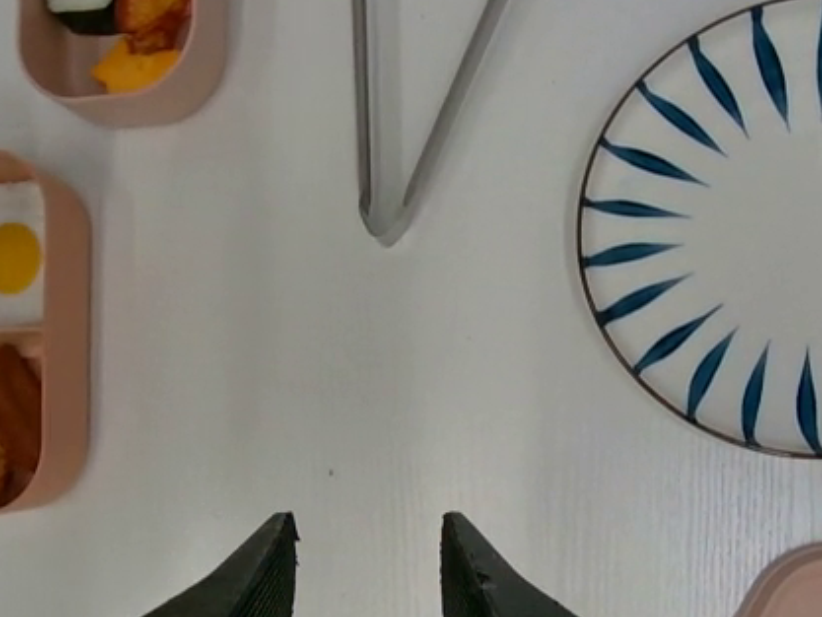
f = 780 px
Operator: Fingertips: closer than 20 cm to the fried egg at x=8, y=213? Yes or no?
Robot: no
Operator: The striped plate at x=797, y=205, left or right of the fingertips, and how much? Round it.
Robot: 19 cm to the right
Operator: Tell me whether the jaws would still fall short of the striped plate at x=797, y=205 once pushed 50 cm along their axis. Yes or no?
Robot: no
